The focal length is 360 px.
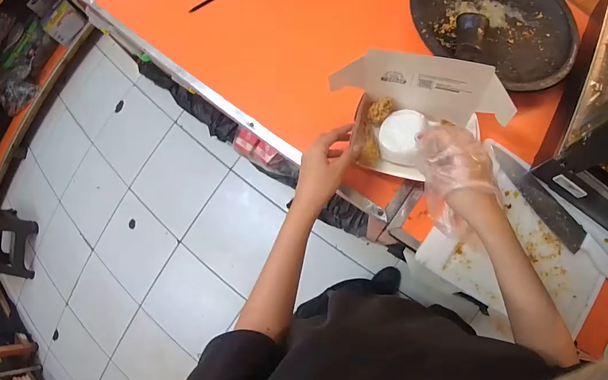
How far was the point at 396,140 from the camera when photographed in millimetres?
544

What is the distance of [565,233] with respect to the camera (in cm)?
48.7

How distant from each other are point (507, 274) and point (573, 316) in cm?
31.3

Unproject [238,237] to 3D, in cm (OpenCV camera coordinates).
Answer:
(-28.4, 20.6, 150.8)

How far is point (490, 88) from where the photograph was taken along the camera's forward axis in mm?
434

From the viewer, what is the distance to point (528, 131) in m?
0.54

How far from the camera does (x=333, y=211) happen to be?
1284 mm

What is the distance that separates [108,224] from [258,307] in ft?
4.89

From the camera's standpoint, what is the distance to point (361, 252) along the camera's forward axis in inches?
55.23

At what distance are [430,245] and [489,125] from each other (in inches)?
9.41

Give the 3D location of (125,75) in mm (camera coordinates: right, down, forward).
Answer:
(-1022, -597, 1737)

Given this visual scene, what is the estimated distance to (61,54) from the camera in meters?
1.62

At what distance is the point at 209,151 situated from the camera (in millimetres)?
1550

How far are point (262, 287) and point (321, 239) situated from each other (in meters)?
1.00

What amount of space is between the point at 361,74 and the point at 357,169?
0.492ft

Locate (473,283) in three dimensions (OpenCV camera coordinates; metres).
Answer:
(0.263, 0.156, 0.508)

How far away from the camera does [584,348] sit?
45.2 centimetres
